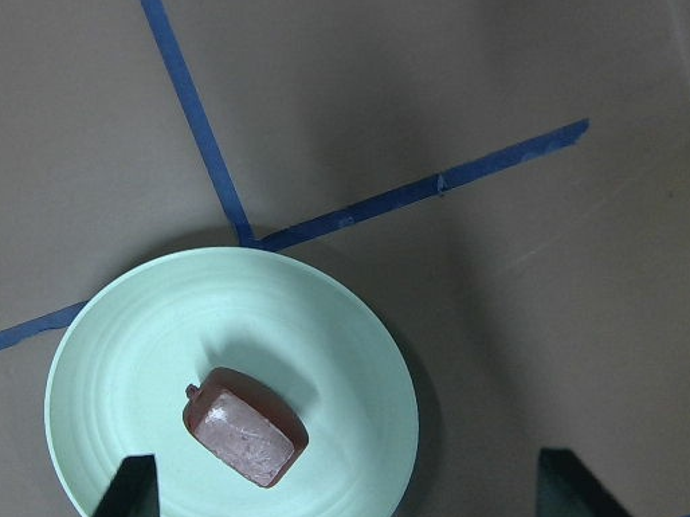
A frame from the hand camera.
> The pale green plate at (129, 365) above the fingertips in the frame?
Yes
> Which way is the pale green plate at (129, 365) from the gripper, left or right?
Left
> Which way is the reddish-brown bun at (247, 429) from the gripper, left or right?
Left
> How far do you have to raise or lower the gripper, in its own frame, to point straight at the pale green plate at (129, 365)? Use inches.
Down by 1.2in
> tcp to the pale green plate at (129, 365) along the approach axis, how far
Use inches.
Around 7.2in
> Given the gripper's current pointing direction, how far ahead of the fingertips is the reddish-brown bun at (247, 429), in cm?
Around 14.1cm
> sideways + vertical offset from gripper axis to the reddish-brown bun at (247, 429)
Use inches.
Left by 1.5in / down by 1.9in
